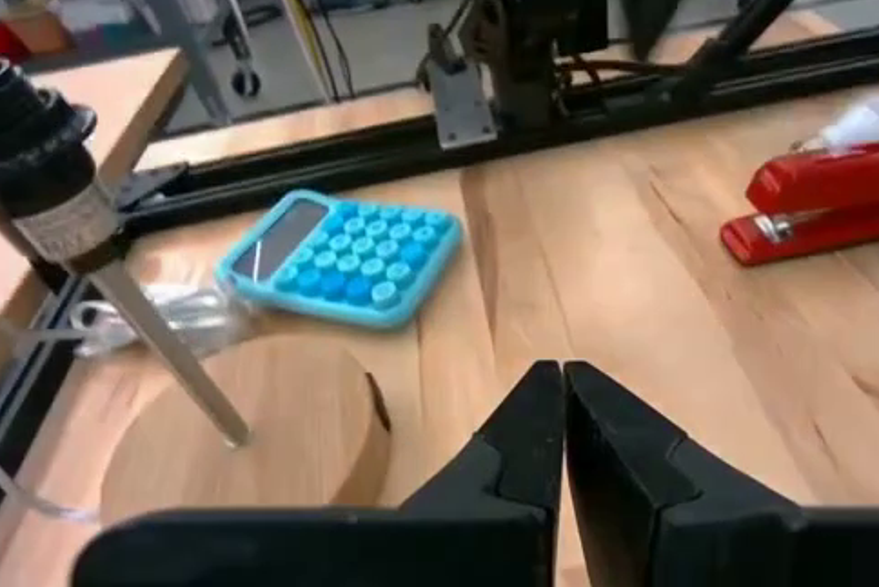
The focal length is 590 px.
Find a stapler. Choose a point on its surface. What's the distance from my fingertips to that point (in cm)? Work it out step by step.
Where the fingertips would meet: at (563, 386), depth: about 11.0 cm
Stapler: at (869, 193), depth: about 36.5 cm
Forward = object depth - fingertip depth = 36.5 - 11.0 = 25.5 cm
Right of the fingertips: about 21.6 cm
Down from the fingertips: about -7.5 cm
Straight-line distance = sqrt(forward^2 + right^2 + down^2) = sqrt(25.5^2 + 21.6^2 + (-7.5)^2) = 34.2 cm
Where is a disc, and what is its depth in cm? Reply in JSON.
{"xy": [311, 460], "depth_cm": 28.8}
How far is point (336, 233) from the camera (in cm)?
43.2
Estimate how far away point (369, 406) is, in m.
0.309
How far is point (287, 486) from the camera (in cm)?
27.9
